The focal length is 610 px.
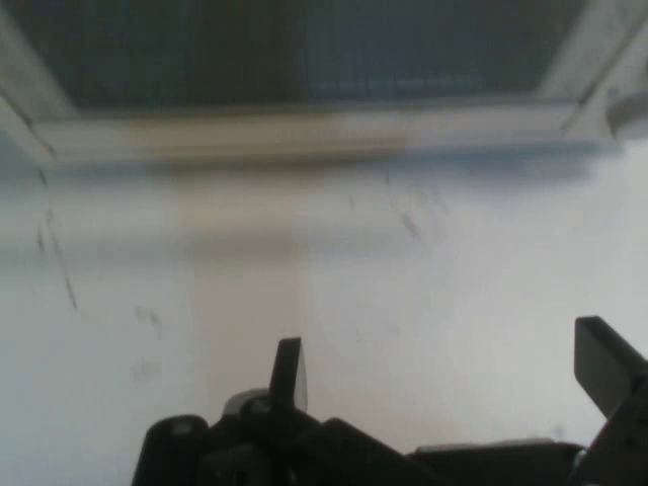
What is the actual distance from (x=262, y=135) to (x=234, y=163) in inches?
1.61

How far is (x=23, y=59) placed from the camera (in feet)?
1.213

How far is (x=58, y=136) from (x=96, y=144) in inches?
1.04

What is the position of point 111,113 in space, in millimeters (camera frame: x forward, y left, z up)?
(429, 148, 89)

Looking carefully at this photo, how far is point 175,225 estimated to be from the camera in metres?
0.473

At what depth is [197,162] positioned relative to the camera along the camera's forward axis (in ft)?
1.610

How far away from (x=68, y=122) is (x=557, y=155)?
378 mm

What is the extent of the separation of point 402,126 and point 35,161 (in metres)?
0.283

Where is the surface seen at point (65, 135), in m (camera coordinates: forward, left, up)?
(0.448, 0.188, 0.078)

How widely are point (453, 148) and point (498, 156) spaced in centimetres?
3.8

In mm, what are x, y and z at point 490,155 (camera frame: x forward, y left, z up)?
(505, -136, 71)

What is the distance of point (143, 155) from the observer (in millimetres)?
478

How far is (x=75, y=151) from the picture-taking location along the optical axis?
468 millimetres

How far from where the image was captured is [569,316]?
0.461 metres

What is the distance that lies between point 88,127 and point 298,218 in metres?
0.165

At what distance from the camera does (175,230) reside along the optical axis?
1.547 ft

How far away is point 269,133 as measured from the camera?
46.6 centimetres

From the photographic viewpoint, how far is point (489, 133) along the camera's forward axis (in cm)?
48.5
